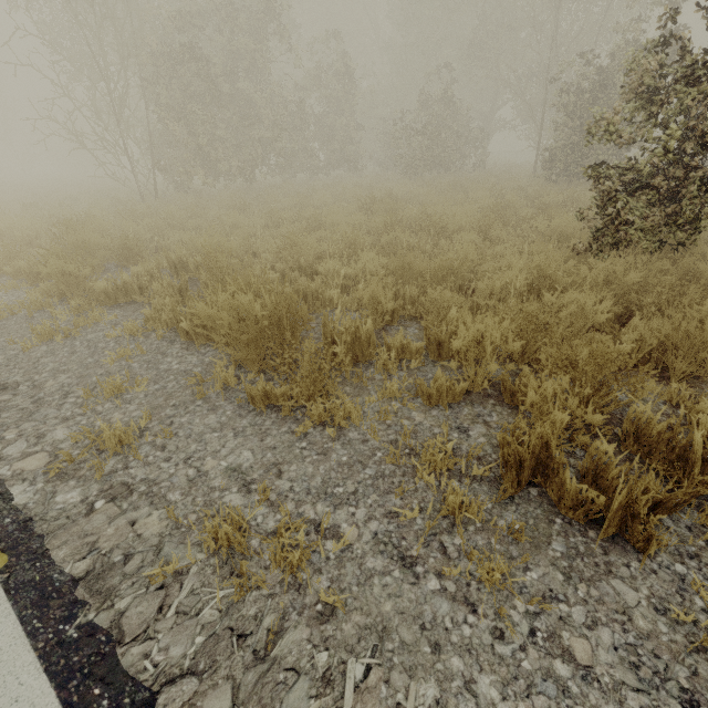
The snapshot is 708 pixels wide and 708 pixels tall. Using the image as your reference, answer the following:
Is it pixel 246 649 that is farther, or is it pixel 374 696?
pixel 246 649

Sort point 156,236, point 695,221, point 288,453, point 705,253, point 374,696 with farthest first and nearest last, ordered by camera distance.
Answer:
1. point 156,236
2. point 705,253
3. point 695,221
4. point 288,453
5. point 374,696

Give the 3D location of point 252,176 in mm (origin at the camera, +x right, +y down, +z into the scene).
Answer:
(-4300, -7543, 15039)

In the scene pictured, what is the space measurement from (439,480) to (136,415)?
7.31 ft

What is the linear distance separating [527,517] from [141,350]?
3.51 meters

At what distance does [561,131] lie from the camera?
40.7 ft

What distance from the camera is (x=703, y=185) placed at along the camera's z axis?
351 centimetres

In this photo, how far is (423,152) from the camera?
16391 mm

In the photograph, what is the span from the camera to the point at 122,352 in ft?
11.3

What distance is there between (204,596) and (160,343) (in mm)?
2784

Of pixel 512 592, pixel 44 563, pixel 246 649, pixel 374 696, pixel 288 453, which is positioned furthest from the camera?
pixel 288 453

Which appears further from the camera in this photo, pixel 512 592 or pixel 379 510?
pixel 379 510

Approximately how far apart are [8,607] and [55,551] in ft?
1.02

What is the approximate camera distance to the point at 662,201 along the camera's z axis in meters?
4.37

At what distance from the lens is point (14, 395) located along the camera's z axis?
2939 mm

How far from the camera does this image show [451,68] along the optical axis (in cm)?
1592

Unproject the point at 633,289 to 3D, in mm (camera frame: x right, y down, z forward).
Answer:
(3107, -720, 3938)

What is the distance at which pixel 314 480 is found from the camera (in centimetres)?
207

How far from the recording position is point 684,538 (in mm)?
1692

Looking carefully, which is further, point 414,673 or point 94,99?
point 94,99

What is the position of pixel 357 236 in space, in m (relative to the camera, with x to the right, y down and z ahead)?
(0.06, -1.89, 5.66)

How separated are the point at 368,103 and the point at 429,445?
2682 cm
